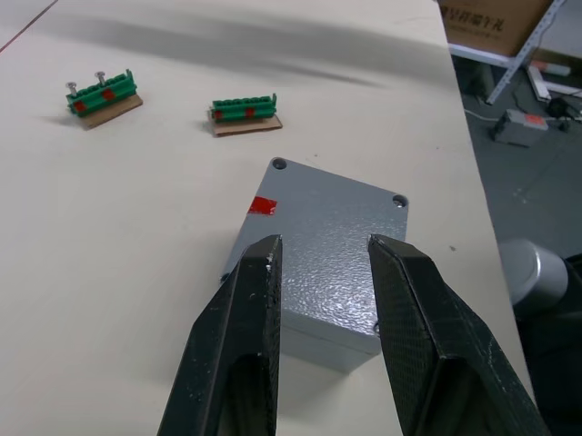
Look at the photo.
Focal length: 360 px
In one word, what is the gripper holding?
Nothing
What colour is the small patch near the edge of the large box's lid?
red
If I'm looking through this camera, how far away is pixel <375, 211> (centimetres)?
15.8 cm
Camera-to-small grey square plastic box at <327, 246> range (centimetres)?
14.4 cm
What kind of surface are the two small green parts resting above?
a pale tabletop
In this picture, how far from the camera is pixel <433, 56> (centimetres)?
34.4 cm
